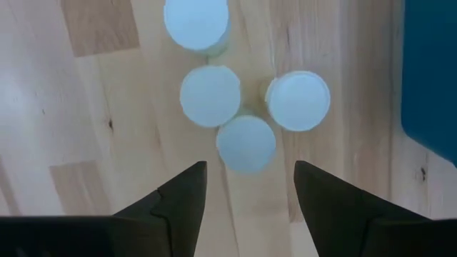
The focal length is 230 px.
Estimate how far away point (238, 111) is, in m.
0.106
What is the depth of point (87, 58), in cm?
15.7
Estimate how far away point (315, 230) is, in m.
0.086
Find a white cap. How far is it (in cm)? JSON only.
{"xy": [210, 98], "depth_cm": 10.0}
